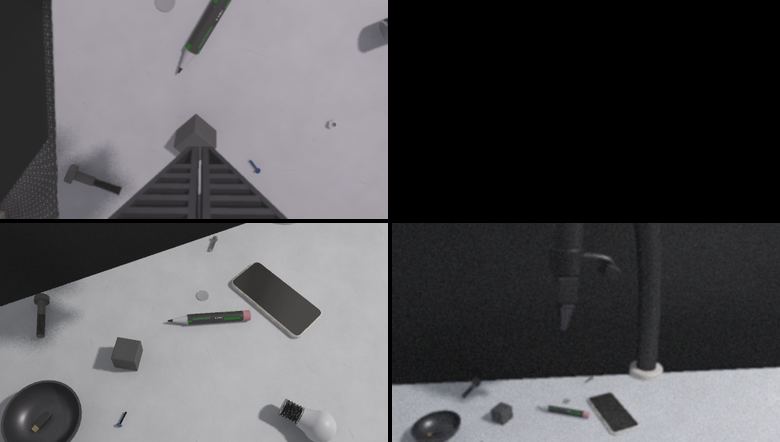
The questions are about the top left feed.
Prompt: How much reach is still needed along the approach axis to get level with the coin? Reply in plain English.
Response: In the gripper's forward direction, the gap from the tips to the coin measures 21.4 cm.

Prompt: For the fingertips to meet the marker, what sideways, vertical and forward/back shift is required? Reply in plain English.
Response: Your fingertips get to the marker if you move the hand 1.2 cm right, 1.9 cm up and 19.9 cm forward.

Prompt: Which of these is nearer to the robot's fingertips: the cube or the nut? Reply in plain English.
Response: Given the cube and the nut, the closer one to the gripper is the cube.

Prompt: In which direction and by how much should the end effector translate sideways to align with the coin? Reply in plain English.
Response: The arm's lateral step to align the jaws with the coin is 3.6 cm left.

